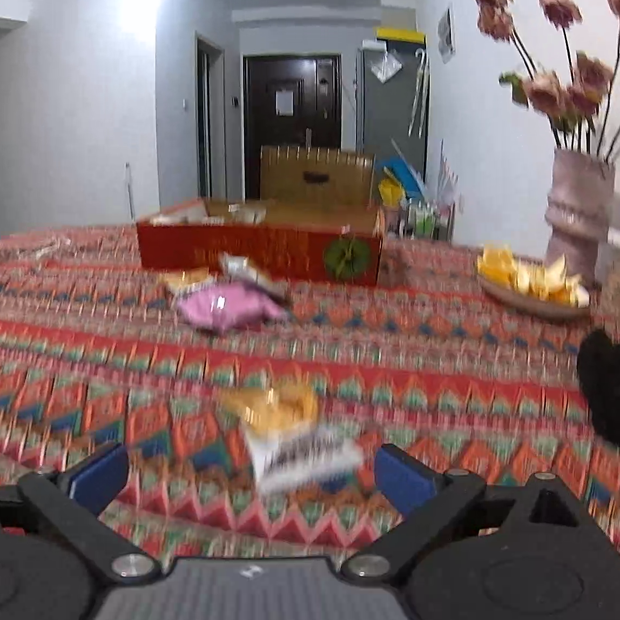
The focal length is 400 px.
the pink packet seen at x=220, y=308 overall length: 8.6 centimetres
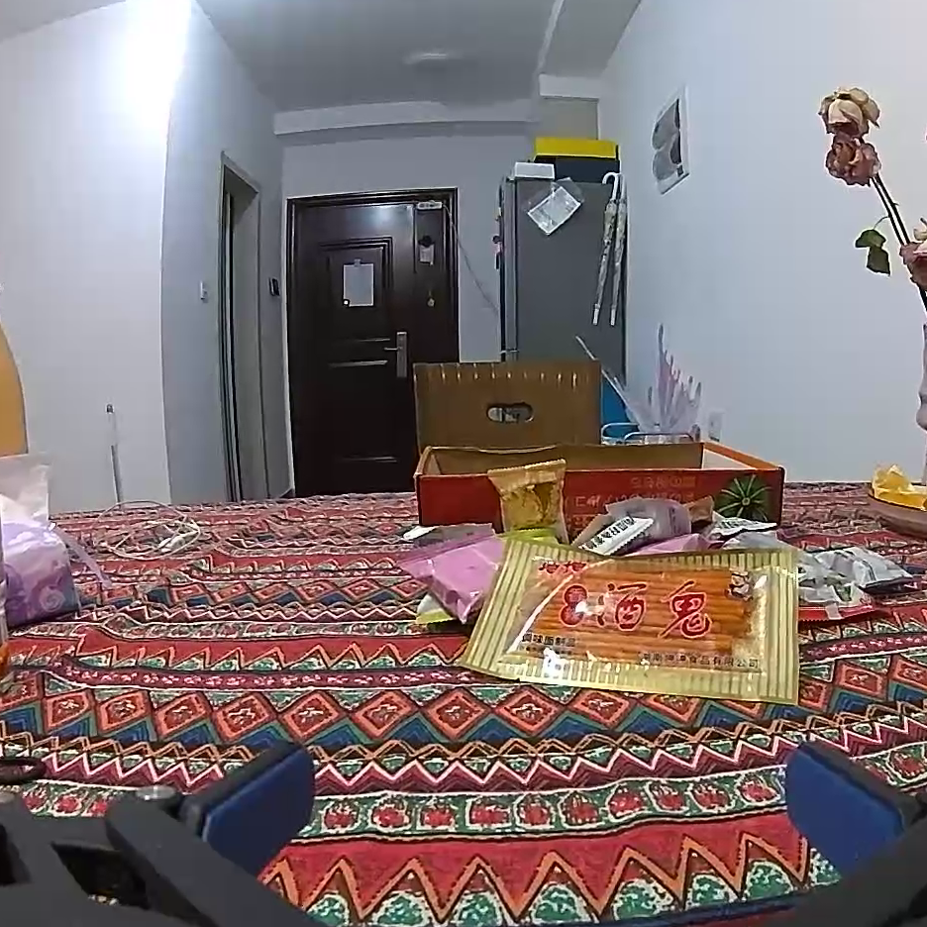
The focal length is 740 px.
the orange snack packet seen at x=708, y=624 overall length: 17.1 centimetres
